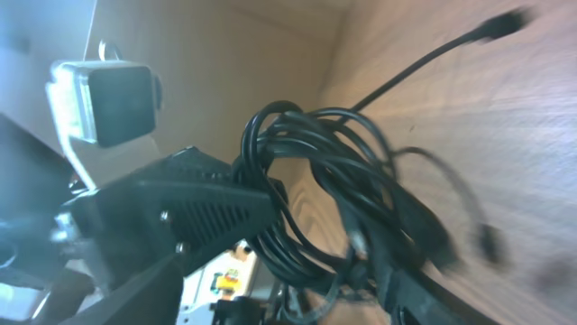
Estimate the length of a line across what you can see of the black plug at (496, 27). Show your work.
Actual size ≈ 5.7 cm
Endpoints: (470, 37), (530, 15)
Apparent size = √((530 - 470)² + (37 - 15)²) = 64 px
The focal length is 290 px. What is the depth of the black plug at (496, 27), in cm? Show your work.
Distance = focal length × actual size / apparent size = 290 × 5.7 / 64 = 25.8 cm
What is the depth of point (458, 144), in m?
0.280
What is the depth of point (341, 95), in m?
0.699
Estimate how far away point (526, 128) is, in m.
0.217
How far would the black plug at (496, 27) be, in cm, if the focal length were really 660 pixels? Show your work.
Distance = focal length × actual size / apparent size = 660 × 5.7 / 64 = 58.8 cm
